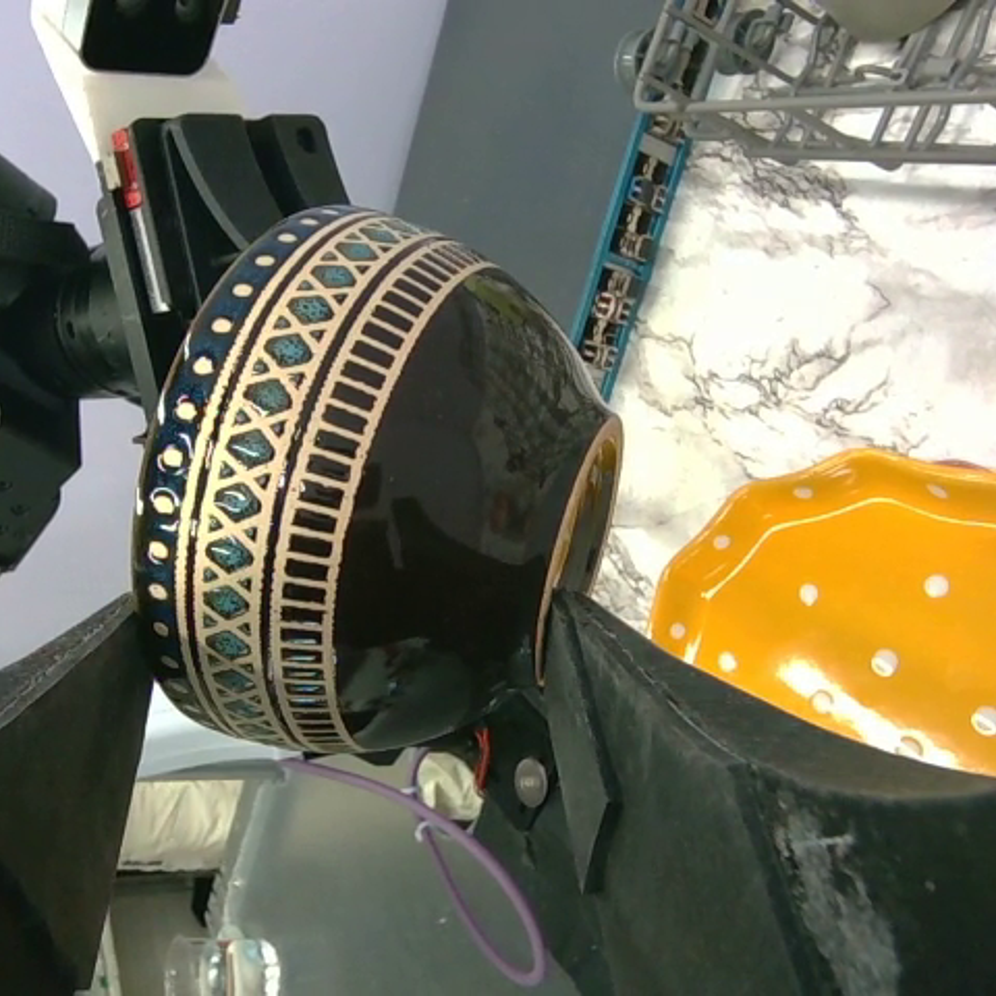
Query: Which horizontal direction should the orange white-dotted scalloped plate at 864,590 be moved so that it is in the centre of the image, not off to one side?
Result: left
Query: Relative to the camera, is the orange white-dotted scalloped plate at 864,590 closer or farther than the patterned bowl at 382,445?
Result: farther
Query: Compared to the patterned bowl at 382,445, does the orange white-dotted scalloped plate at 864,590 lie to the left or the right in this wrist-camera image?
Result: right
